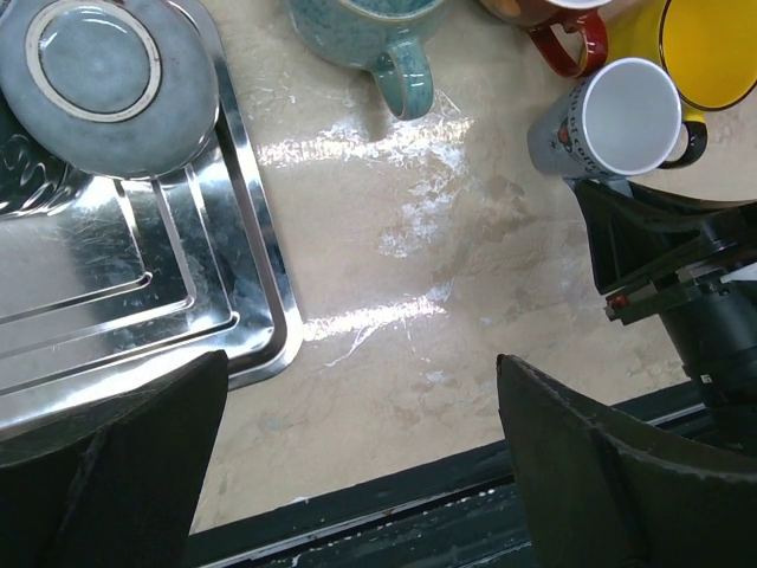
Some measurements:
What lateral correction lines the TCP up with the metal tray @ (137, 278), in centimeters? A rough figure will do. 16 cm to the left
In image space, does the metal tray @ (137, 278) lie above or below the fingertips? above
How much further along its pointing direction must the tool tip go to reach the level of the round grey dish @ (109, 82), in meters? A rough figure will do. 0.13 m
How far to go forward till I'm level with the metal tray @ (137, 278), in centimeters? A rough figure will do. 13 cm
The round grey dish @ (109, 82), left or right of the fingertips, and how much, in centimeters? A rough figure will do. 12 cm to the left
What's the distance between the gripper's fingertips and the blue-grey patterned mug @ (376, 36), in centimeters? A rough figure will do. 19 cm
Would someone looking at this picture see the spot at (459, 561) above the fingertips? no
